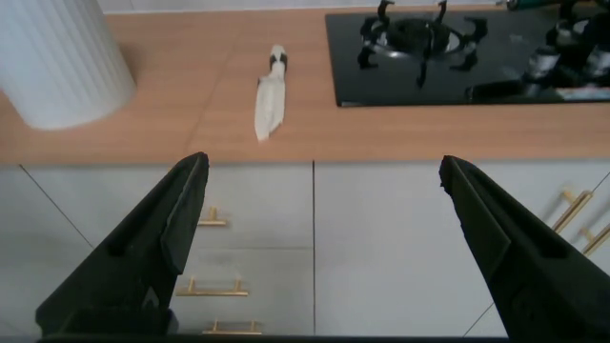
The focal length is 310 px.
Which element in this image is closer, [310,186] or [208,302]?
[310,186]

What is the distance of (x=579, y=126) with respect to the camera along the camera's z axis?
407 mm

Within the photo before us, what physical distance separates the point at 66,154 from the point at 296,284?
0.474 meters

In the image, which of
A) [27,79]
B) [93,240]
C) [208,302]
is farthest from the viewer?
[208,302]

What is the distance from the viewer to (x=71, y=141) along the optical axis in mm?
398

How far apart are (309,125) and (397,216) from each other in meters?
0.207

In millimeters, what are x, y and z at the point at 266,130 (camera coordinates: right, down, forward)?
(-46, -51, 388)

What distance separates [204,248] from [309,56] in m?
0.393

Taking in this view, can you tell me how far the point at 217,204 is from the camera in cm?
46.1

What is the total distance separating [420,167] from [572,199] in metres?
0.257

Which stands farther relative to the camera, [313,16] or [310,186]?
[313,16]

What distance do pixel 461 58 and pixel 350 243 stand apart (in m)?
0.379

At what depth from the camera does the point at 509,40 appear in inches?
23.41

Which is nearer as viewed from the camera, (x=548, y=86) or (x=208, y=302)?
(x=548, y=86)

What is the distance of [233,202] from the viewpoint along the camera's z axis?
1.500 ft

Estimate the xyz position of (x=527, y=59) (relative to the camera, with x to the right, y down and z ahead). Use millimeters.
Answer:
(394, -196, 539)

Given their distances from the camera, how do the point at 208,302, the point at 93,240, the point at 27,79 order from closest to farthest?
1. the point at 27,79
2. the point at 93,240
3. the point at 208,302

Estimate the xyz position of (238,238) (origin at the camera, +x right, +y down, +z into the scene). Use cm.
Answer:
(-11.0, 11.5, 52.8)

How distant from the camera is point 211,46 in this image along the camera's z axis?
62.2 centimetres

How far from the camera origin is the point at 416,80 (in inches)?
19.13

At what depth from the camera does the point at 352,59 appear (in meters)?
0.543

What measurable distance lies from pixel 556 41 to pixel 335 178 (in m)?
0.530

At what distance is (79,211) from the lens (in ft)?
1.541
